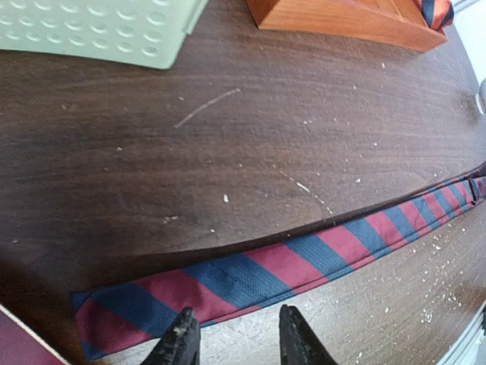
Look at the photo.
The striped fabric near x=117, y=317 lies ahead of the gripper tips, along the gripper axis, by 1.7 centimeters.
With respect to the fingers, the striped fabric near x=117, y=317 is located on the left.
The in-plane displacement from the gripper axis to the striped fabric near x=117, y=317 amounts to 6.6 centimeters to the left and 3.3 centimeters down.
